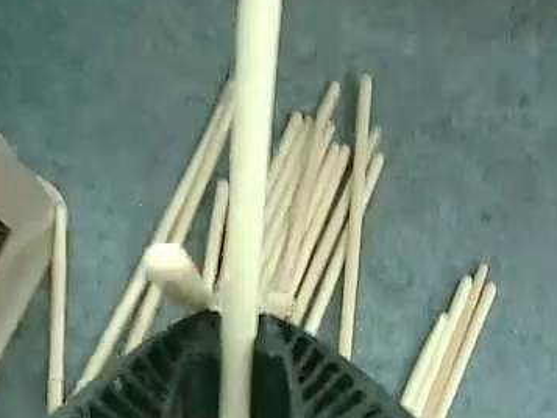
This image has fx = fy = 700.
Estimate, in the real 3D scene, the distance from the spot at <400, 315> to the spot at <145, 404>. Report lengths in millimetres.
238 millimetres

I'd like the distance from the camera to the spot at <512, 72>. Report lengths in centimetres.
36.5 centimetres

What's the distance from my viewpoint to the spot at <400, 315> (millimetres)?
329 millimetres

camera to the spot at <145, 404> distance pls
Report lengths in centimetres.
10.4 centimetres

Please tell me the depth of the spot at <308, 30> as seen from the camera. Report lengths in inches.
14.0 inches

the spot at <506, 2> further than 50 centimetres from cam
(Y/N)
N

